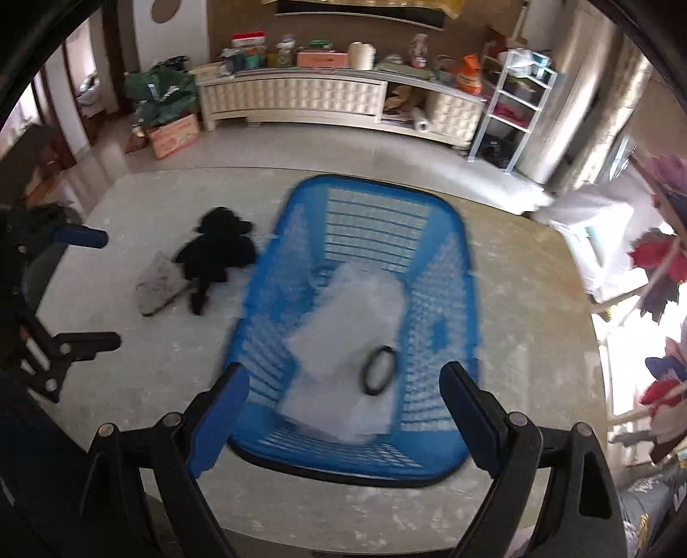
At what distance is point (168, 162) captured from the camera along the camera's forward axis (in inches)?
46.48

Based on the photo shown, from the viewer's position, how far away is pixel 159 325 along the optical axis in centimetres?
29.3

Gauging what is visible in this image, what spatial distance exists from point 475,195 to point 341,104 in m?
0.916

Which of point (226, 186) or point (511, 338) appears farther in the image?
point (226, 186)

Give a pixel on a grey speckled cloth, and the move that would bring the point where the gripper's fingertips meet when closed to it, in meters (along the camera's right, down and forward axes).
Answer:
[157,283], offset (-0.278, -0.051, 0.185)

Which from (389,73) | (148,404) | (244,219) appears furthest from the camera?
(389,73)

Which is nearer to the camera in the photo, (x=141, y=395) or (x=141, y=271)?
(x=141, y=395)

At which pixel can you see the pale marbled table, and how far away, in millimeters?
[537,344], 332 millimeters

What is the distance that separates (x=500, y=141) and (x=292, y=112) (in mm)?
1382

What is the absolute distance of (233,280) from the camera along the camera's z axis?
0.337m

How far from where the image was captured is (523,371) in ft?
1.011

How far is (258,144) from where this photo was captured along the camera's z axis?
49.68 inches

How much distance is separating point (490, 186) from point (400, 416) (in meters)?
1.512

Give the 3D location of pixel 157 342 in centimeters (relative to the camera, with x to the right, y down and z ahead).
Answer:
(-25.2, 6.5, 28.1)

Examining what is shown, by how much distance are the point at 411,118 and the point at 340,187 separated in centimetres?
152.3

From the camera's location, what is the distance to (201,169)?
464mm

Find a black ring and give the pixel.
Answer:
[378, 371]

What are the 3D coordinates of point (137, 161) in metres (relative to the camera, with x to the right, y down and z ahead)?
(-1.435, -0.912, 1.211)

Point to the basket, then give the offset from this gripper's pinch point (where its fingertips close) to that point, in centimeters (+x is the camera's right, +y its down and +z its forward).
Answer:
(455, 275), offset (10.6, -5.4, 11.1)

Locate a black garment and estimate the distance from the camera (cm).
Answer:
(219, 249), 31.0 cm

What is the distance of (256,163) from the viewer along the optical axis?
1172 mm

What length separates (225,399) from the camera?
8.4 cm
